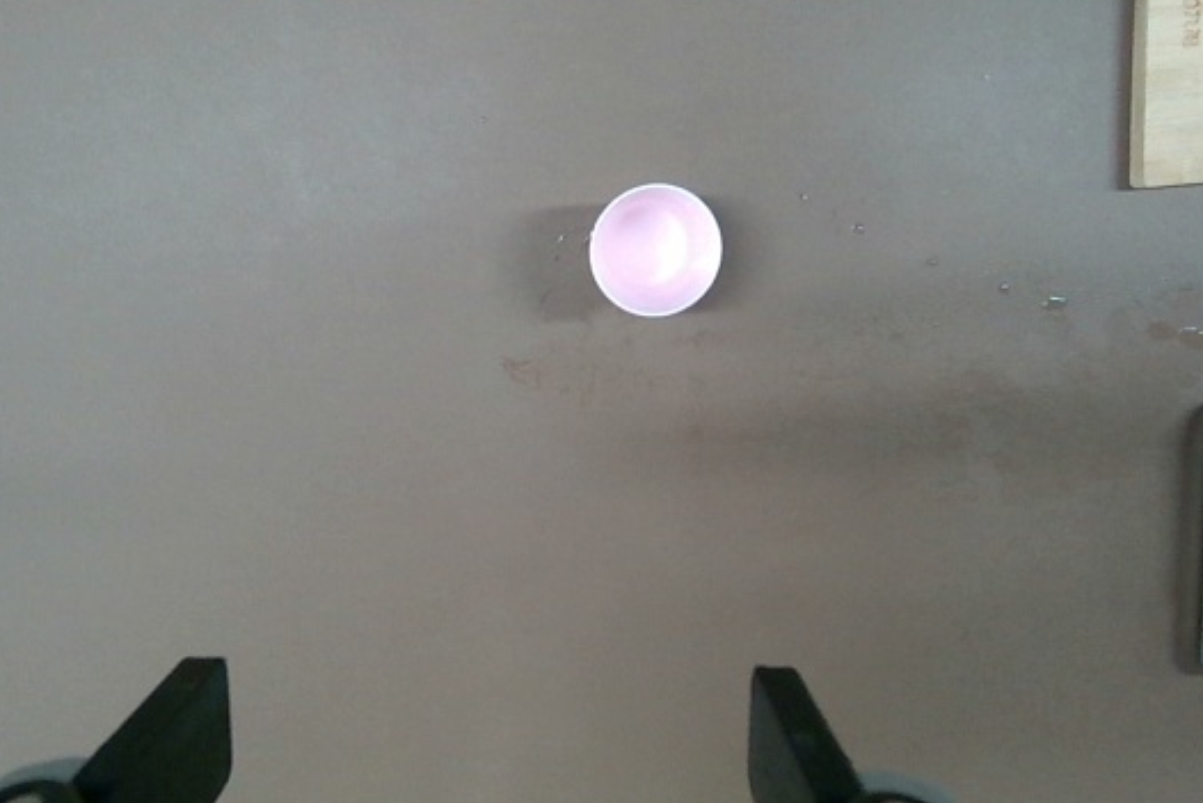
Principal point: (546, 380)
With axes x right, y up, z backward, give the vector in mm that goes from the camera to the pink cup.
[72, 90, -568]
